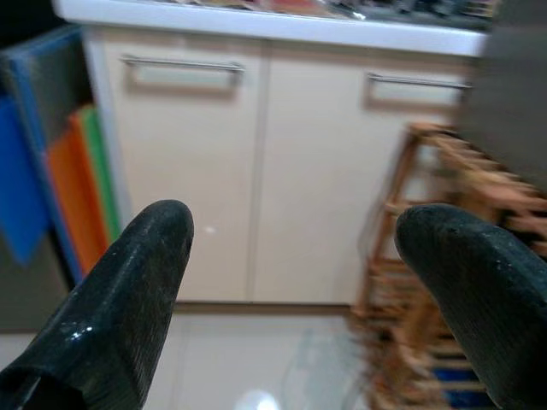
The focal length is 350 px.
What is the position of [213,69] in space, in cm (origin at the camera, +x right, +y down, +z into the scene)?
(-10.4, -23.3, 61.5)

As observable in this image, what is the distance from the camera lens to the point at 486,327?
0.070 metres

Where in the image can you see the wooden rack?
[420, 323]

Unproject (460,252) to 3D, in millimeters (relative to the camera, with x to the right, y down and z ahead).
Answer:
(42, 12, 77)

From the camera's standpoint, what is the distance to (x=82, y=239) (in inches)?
29.08

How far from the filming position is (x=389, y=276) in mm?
851

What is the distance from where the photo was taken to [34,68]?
22.18 inches

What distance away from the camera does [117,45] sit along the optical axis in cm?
58.4

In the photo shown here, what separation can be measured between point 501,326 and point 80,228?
0.795 m

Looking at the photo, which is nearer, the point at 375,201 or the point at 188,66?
the point at 188,66

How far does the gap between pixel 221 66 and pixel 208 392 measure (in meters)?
0.743

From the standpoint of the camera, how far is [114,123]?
653 millimetres

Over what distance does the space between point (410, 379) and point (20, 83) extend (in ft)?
2.974

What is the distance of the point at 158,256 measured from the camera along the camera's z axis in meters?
0.077

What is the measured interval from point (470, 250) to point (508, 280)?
11 millimetres

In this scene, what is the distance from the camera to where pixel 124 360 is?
0.061 m

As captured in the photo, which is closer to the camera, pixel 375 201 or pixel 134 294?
pixel 134 294

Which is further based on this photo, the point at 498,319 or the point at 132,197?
the point at 132,197
